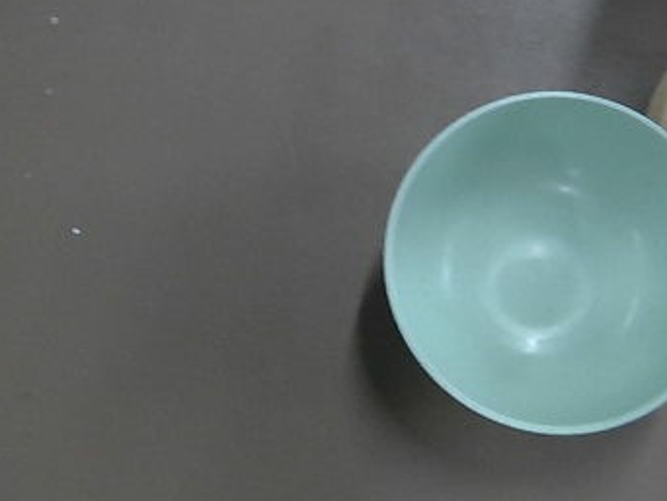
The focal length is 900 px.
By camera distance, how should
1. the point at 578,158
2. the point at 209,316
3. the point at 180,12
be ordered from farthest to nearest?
the point at 180,12, the point at 209,316, the point at 578,158

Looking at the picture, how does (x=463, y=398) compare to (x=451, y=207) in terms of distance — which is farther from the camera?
(x=451, y=207)

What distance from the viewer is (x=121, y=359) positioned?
1.328ft

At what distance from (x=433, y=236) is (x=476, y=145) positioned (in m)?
0.04

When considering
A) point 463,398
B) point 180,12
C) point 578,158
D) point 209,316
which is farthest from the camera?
point 180,12

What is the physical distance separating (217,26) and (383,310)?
0.511ft

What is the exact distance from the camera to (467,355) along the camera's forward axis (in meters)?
0.37

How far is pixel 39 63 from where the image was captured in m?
0.43

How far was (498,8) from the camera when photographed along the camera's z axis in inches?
16.64

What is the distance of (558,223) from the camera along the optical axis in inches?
15.41

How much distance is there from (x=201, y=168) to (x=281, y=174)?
36 mm

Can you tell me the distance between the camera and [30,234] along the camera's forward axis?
1.370 feet

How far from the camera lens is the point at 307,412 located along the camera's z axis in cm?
39.5

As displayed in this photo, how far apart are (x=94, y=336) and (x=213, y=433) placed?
68 mm

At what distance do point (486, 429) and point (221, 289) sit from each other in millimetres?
132

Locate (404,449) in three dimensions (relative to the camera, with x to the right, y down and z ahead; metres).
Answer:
(0.031, 0.086, 0.389)

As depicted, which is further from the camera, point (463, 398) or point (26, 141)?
point (26, 141)

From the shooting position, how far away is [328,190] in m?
0.41

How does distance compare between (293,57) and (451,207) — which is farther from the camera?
(293,57)

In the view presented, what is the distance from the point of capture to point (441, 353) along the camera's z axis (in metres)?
0.36

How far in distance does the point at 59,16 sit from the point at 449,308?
0.23 m

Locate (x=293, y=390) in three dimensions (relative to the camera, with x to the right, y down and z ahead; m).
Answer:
(-0.017, 0.061, 0.397)

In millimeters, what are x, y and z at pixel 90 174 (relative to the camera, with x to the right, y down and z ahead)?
(-109, -35, 421)
